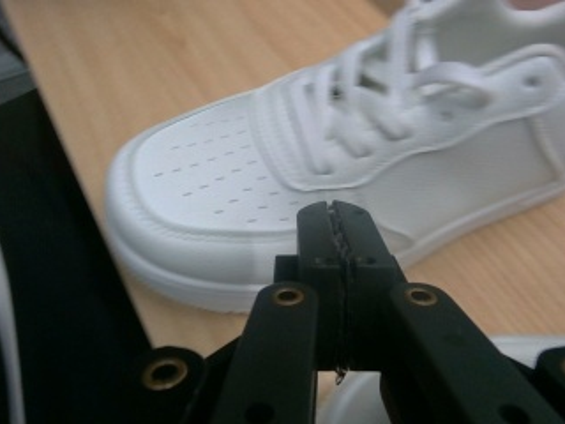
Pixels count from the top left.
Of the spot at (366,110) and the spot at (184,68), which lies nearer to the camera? The spot at (366,110).
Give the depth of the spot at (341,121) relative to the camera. 15.1cm.
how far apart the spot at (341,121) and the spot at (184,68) 16.3cm.
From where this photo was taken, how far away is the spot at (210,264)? 15.2cm.
